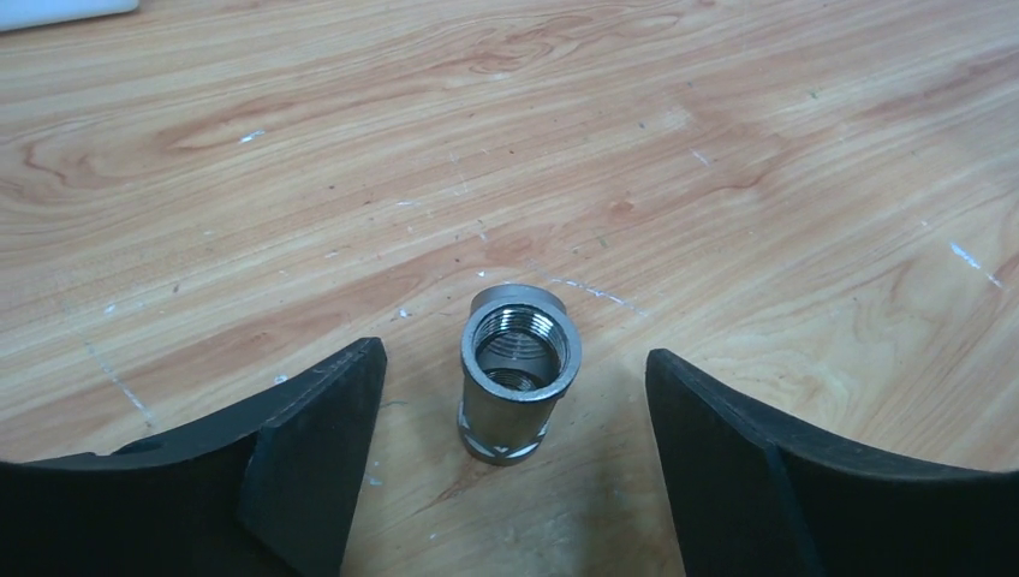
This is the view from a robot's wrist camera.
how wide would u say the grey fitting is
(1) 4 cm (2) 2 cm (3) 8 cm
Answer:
2
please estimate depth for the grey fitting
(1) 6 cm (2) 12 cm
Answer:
2
